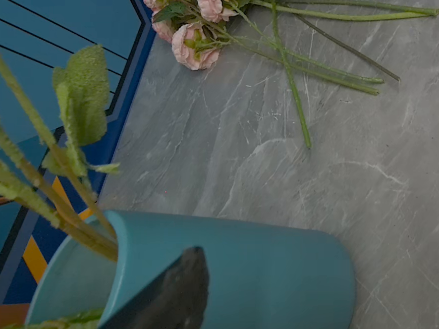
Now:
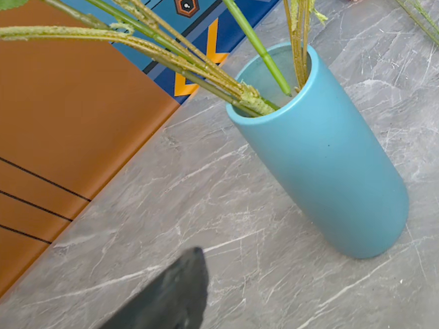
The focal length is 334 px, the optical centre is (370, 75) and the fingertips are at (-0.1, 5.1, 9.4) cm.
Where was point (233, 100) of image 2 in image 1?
out of view
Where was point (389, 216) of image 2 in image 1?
[337, 284]
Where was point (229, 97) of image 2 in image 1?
out of view
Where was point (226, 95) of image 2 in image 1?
out of view
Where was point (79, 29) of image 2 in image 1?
out of view
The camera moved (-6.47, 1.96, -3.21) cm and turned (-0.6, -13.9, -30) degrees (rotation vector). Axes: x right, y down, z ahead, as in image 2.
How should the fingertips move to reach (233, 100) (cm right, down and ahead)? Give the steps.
Match in image 1: out of view, so can't triangulate
Depth by eye ≈ 22.1 cm
Right of the camera = (x - centre x) * depth / focal length = (233 - 370) * 22.1 / 334 = -9.1 cm
Down from the camera = (y - centre y) * depth / focal length = (100 - 75) * 22.1 / 334 = 1.7 cm
From the fingertips = (right, down, depth) - fingertips = (-9.1, 1.7, 22.1) - (-0.1, 5.1, 9.4) = (-9.0, -3.4, 12.7) cm
If I closed now, would that point be between the fingertips? no
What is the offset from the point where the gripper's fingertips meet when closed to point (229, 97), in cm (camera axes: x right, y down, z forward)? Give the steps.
Match in image 1: out of view, so can't triangulate
Depth by eye ≈ 22.0 cm
Right of the camera = (x - centre x) * depth / focal length = (229 - 370) * 22.0 / 334 = -9.3 cm
Down from the camera = (y - centre y) * depth / focal length = (97 - 75) * 22.0 / 334 = 1.4 cm
From the fingertips = (right, down, depth) - fingertips = (-9.3, 1.4, 22.0) - (-0.1, 5.1, 9.4) = (-9.2, -3.7, 12.6) cm
If I closed now, would that point be between the fingertips? no
